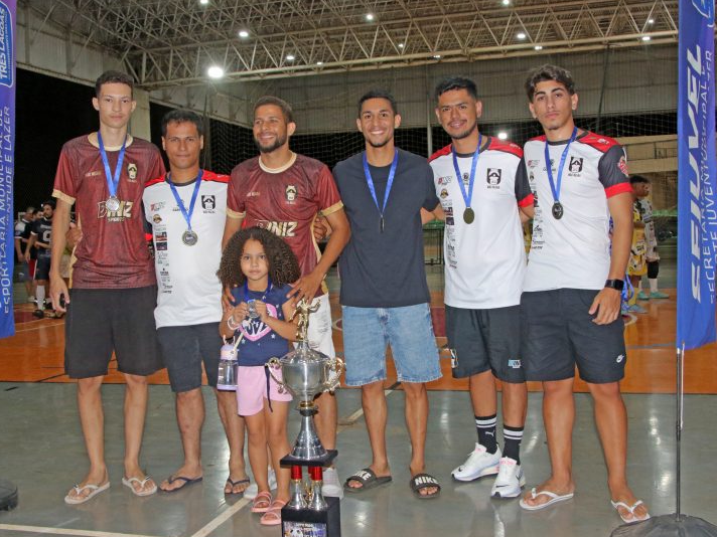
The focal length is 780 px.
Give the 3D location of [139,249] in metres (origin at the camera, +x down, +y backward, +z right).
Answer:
(-0.09, -3.80, -1.07)

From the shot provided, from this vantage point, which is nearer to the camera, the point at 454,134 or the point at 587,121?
the point at 454,134

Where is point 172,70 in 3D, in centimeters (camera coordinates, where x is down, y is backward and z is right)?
(-620, -2438, -582)

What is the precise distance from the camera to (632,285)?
1059 centimetres

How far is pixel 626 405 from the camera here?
5.12m

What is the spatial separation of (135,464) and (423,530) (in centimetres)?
149

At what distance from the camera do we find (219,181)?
386cm

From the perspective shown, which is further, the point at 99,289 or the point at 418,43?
the point at 418,43

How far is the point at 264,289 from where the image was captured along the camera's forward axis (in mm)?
3439

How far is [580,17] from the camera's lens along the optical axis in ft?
73.3

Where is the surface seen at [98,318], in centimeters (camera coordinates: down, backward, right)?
(24, -375, -126)

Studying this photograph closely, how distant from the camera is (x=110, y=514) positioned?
343cm

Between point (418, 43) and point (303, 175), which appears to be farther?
point (418, 43)

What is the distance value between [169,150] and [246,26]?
1928 centimetres

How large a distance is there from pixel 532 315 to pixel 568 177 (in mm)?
619

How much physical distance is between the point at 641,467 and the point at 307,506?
1.89 meters

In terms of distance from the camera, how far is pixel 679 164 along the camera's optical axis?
285 cm

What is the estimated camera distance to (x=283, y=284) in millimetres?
3439

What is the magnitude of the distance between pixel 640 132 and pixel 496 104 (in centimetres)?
471

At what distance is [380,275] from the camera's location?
366 centimetres

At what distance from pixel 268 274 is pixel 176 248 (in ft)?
1.97
